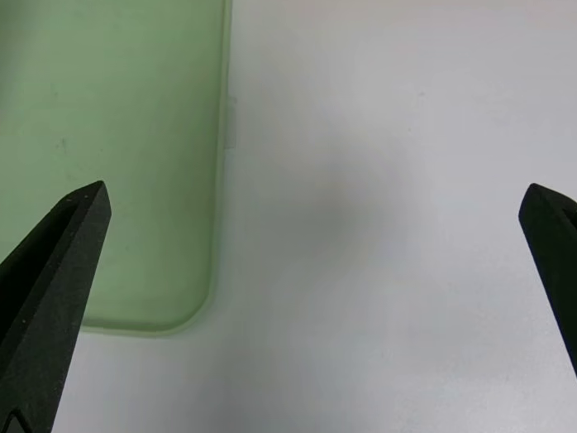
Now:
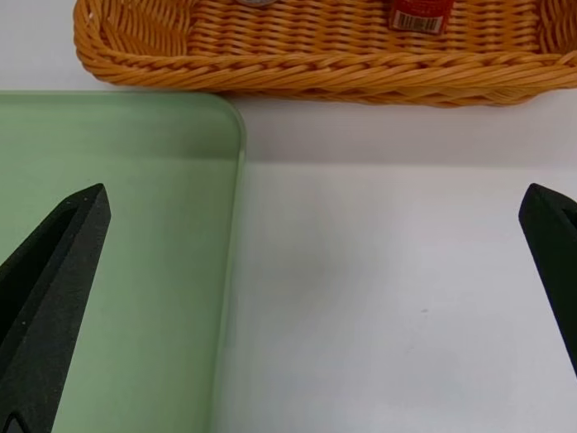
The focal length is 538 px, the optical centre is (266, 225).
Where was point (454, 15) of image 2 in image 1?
out of view
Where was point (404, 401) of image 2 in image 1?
[404, 179]
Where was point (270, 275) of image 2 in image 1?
[266, 73]
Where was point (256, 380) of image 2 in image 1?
[258, 174]
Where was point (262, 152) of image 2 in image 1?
out of view
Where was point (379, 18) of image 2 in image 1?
out of view
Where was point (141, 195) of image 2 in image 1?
[131, 9]
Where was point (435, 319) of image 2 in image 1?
[433, 98]
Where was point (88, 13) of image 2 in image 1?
out of view
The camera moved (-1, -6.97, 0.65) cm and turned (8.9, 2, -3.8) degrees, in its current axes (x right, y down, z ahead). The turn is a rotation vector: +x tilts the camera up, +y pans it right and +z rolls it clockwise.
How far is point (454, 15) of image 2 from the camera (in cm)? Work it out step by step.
Same point in image 1: out of view, so can't triangulate
Depth by eye ≈ 33.9 cm
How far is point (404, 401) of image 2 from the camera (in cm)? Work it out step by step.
Same point in image 1: (404, 179)
Lens distortion: small
Without the rotation = (404, 179) rotated by (-8.9, -2, 3.8) degrees = (384, 271)
Shift in y = 271 − 401 = -130 px
Pixels from centre = 271 − 225 = 46 px
Depth = (focal length × move down − pixels from centre × move ahead) ÷ shift = (538 × (-6.97) − 46 × 0.65) ÷ (-130) = (-3749.86 − 29.9) ÷ (-130) = -3779.76 ÷ (-130) = 29.1 cm
